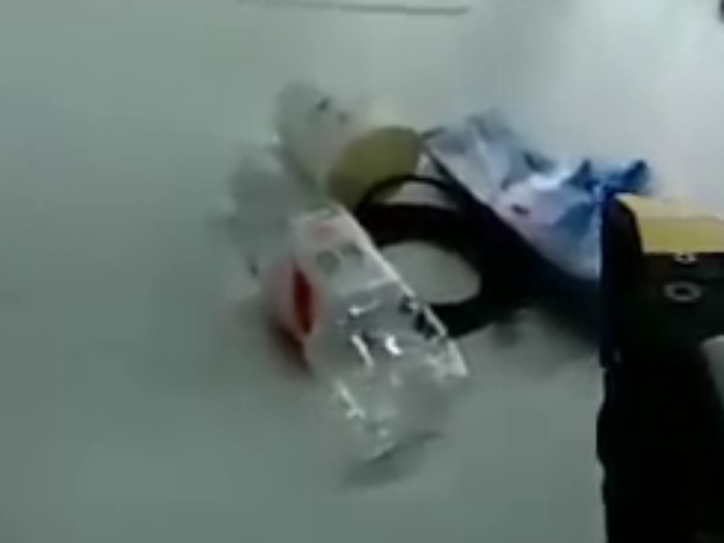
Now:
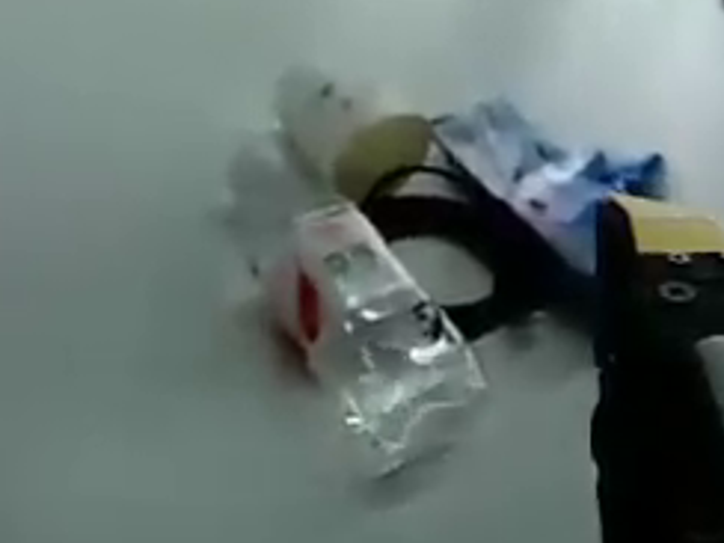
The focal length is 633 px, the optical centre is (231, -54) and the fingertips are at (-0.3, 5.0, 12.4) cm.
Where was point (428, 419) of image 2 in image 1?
[413, 405]
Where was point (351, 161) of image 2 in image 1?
[344, 171]
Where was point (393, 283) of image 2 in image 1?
[379, 279]
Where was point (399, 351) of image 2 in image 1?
[383, 340]
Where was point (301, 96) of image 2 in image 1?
[299, 110]
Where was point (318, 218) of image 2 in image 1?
[312, 220]
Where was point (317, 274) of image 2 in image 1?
[310, 271]
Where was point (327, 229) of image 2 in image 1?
[321, 231]
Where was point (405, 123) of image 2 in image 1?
[395, 134]
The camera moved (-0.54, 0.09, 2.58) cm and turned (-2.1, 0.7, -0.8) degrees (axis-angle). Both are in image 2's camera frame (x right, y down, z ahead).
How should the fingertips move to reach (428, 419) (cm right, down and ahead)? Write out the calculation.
Match in image 1: (413, 405)
Lens distortion: too large to triangulate
Estimated depth ≈ 19.9 cm
Right of the camera ≈ 8.2 cm
Down from the camera ≈ 19.7 cm
From the fingertips = (right, down, depth) − fingertips = (8.2, 19.7, 19.9) − (-0.3, 5.0, 12.4) = (8.5, 14.7, 7.5) cm
Between the fingers? no
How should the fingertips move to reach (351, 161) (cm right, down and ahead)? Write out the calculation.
Match in image 1: (344, 171)
Lens distortion: small
Without the rotation = (344, 171) rotated by (2.1, -0.7, 0.8) degrees = (332, 146)
Disparity in x = 332 − 351 = -19 px
Pixels from centre = 332 − 231 = 101 px
Depth = (focal length × move right − pixels from centre × move ahead) ÷ disparity = (633 × (-0.54) − 101 × 2.58) ÷ (-19) = (-341.82 − 260.58) ÷ (-19) = -602.4 ÷ (-19) = 31.7 cm
Right of the camera ≈ 6.4 cm
Down from the camera ≈ 11.4 cm
From the fingertips = (right, down, depth) − fingertips = (6.4, 11.4, 31.7) − (-0.3, 5.0, 12.4) = (6.7, 6.4, 19.3) cm
Between the fingers? no
